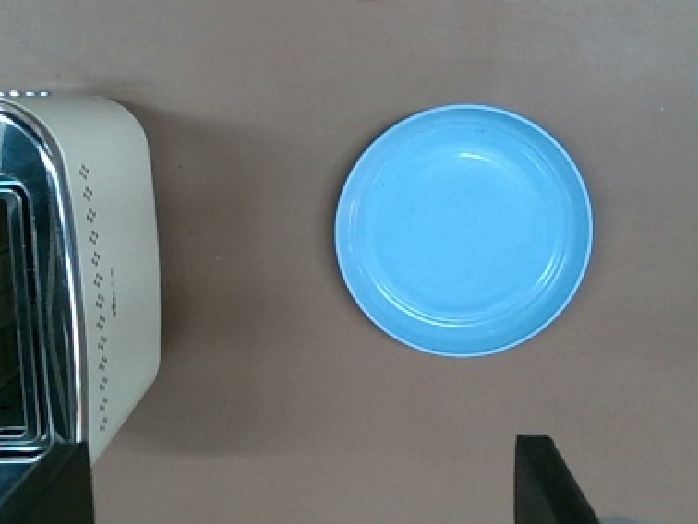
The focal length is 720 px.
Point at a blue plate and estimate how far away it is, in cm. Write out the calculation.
Position in the image: (464, 222)
Opposite edges: (336, 230), (591, 230)
Apparent size = 591 - 336 = 255 px
Actual size ~ 19.7 cm
Distance = focal length * actual size / apparent size = 720 * 19.7 / 255 = 55.6 cm
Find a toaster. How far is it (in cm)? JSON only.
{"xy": [21, 190], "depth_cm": 38.8}
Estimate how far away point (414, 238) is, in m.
0.57
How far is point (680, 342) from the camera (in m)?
0.58
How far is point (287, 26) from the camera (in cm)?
55.4
